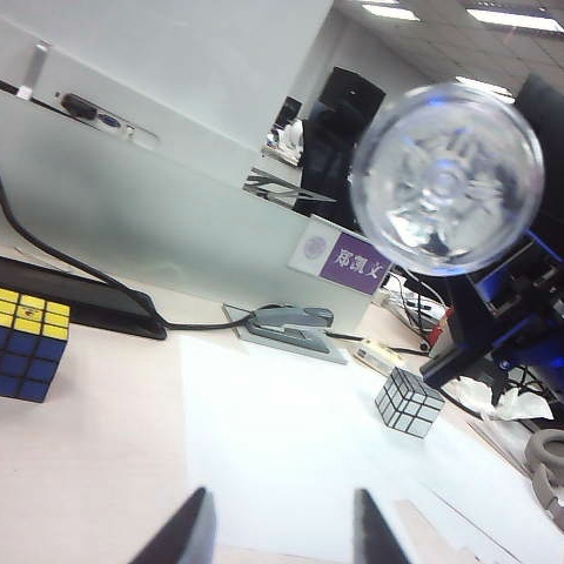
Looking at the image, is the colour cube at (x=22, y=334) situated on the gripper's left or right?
Left.
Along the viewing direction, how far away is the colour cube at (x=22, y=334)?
Approximately 386 mm.
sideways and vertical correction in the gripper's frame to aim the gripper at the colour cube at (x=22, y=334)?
Left: 217 mm, then down: 140 mm.
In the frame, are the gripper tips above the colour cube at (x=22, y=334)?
No.
